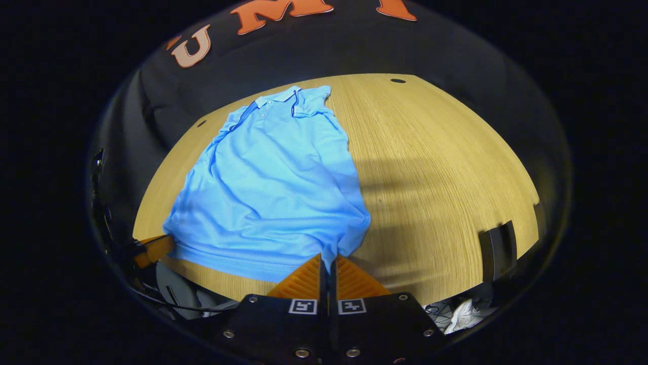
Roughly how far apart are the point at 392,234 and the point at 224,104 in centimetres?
86.1

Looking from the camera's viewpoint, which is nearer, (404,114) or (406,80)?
(404,114)

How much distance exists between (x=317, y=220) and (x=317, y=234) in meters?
0.017

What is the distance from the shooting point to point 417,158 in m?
0.191

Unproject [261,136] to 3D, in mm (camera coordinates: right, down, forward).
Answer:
(-121, -109, 283)

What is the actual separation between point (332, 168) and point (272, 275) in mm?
158

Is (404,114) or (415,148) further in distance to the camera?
(404,114)

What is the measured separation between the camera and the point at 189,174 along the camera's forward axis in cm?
25.2

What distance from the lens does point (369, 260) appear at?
0.435 ft

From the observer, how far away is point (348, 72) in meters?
0.486

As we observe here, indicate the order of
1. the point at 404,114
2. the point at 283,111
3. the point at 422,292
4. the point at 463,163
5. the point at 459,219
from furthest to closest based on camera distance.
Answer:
1. the point at 283,111
2. the point at 404,114
3. the point at 463,163
4. the point at 459,219
5. the point at 422,292

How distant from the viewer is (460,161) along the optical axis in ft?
0.562

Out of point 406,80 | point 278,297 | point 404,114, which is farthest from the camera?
point 406,80

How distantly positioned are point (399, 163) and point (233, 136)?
347mm

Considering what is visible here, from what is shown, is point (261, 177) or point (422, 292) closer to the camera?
point (422, 292)

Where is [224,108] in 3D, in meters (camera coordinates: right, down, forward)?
(-0.461, -0.403, 0.553)

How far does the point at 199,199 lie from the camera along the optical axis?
211 millimetres

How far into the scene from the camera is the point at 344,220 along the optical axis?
15.8 centimetres

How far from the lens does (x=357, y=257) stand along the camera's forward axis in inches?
5.39

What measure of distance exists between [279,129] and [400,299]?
0.330 meters

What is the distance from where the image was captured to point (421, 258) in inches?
4.74

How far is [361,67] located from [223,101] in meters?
0.641

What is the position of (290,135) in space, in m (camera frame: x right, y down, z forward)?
(-0.062, -0.105, 0.273)
